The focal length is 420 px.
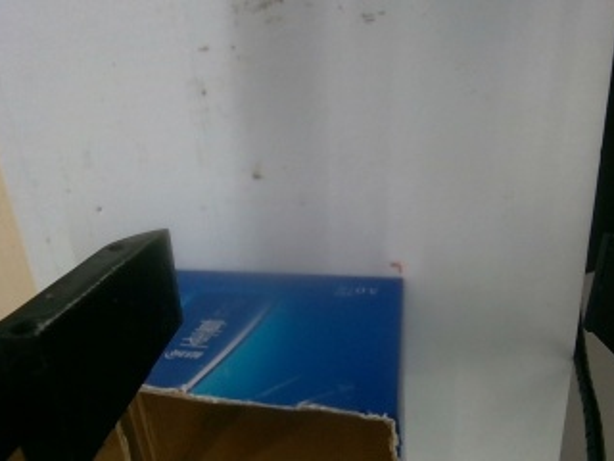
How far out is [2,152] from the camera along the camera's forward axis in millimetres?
394

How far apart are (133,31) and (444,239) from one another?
0.955 feet

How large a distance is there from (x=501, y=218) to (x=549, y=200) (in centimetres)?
3.6

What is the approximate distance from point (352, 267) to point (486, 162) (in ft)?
0.442

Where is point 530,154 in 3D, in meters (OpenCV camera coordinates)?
(0.162, -0.055, 0.290)

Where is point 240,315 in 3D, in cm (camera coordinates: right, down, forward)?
(-4.5, 6.0, 29.5)

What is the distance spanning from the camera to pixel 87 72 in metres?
0.351

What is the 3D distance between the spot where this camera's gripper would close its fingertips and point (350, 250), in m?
0.233

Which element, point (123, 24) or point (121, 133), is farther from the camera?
point (121, 133)

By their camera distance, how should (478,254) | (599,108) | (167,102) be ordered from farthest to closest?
(167,102), (478,254), (599,108)

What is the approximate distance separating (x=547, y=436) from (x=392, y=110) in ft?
1.043

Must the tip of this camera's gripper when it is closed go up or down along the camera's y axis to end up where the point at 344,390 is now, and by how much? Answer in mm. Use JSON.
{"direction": "down", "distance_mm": 74}

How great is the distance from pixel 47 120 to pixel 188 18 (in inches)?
6.23

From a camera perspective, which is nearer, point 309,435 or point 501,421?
point 309,435

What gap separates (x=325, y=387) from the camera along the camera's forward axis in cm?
21.6

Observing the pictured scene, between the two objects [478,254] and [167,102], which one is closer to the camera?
[478,254]

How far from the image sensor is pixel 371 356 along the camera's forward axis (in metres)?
0.238

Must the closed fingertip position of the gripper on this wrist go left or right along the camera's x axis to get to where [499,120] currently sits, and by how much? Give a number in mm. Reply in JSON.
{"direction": "right", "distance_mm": 120}

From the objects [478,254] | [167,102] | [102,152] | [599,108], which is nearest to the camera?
[599,108]

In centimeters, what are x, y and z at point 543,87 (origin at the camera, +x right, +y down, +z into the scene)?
(16.4, -9.9, 27.5)

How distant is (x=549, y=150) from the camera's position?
28.6 centimetres

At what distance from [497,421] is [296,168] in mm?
288

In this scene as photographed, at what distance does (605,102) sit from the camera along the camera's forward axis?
0.269m

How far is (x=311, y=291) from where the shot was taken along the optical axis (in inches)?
12.94

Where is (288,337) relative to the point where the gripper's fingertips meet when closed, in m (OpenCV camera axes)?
(-0.030, 0.060, 0.152)

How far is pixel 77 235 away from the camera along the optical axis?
1.319ft

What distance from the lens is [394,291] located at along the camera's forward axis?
319 mm
